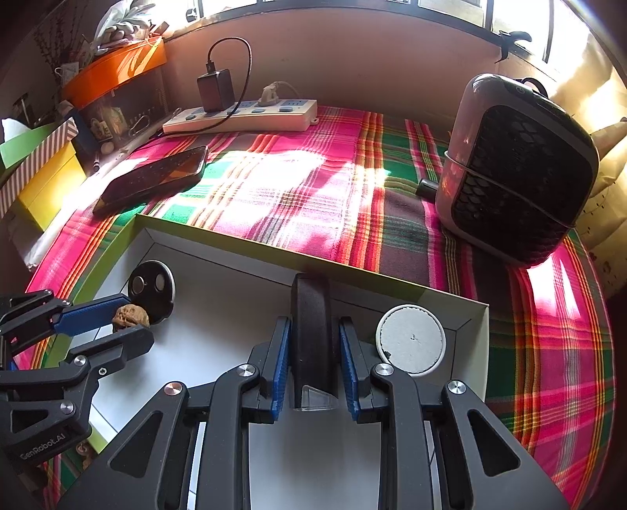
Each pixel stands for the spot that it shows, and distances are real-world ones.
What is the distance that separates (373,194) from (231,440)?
201 millimetres

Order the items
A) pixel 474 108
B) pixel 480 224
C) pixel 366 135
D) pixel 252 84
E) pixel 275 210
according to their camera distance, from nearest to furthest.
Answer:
pixel 474 108 < pixel 480 224 < pixel 275 210 < pixel 366 135 < pixel 252 84

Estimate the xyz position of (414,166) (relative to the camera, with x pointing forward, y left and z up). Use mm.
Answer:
(234, -114, 108)

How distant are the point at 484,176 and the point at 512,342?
0.375 ft

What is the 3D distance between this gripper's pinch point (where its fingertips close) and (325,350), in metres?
0.030

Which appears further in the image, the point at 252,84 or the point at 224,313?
the point at 252,84

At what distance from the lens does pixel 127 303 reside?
0.124m

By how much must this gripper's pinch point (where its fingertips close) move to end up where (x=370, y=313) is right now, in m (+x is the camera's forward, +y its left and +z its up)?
(0.006, -0.033, 0.008)

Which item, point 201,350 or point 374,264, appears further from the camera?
point 374,264

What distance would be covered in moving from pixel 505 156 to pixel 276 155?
218mm

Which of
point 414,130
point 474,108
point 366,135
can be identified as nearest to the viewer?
point 474,108

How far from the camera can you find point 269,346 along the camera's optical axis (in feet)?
0.318

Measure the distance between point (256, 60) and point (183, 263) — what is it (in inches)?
16.81

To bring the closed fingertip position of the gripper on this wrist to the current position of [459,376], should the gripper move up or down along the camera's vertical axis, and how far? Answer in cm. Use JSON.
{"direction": "down", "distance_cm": 2.3}

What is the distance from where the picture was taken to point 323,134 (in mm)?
276

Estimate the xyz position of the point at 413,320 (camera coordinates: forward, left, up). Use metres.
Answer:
(0.100, -0.046, -0.026)

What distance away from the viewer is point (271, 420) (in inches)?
2.54

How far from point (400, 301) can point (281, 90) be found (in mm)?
371

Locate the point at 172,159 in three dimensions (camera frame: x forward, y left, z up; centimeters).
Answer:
(24.3, 17.2, 12.9)

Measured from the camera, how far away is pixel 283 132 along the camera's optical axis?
281mm

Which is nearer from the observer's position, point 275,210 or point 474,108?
point 474,108

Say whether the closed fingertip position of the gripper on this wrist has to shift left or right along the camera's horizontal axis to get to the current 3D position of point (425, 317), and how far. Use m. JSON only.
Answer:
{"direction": "right", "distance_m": 0.051}

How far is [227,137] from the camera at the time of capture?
28.7cm

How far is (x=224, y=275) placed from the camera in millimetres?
153

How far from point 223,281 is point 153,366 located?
0.075 metres

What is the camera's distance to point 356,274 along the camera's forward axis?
0.115 m

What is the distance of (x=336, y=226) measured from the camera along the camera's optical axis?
0.178 meters
